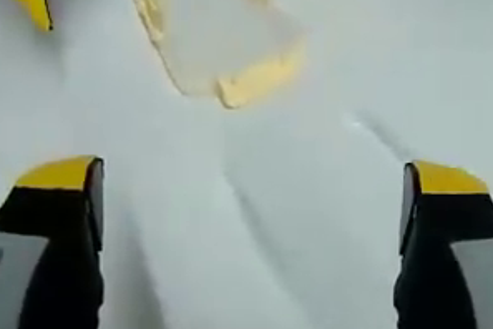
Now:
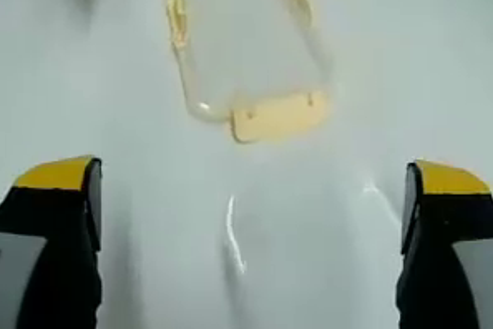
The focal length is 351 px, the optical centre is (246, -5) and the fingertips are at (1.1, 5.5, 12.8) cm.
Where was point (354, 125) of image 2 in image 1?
[327, 76]
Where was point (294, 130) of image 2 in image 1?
[275, 88]
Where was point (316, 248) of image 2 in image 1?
[319, 183]
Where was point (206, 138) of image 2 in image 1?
[196, 109]
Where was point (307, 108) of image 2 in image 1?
[281, 69]
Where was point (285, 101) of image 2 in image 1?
[261, 66]
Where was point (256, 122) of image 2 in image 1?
[239, 87]
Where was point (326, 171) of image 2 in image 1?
[311, 118]
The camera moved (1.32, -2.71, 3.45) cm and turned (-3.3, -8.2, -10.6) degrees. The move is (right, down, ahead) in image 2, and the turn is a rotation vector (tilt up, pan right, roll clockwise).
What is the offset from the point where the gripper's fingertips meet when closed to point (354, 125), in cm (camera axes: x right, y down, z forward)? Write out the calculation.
Match in image 1: (327, 76)
Lens distortion: too large to triangulate
Estimated depth ≈ 22.0 cm
Right of the camera ≈ 7.3 cm
Down from the camera ≈ 8.9 cm
Offset = (right, down, depth) - fingertips = (7.3, 8.9, 22.0) - (1.1, 5.5, 12.8) = (6.2, 3.4, 9.2) cm
Between the fingers? no
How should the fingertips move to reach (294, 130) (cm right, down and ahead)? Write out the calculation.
Match in image 1: (275, 88)
Lens distortion: too large to triangulate
Estimated depth ≈ 21.3 cm
Right of the camera ≈ 3.1 cm
Down from the camera ≈ 8.7 cm
Offset = (right, down, depth) - fingertips = (3.1, 8.7, 21.3) - (1.1, 5.5, 12.8) = (2.0, 3.2, 8.5) cm
Between the fingers? no
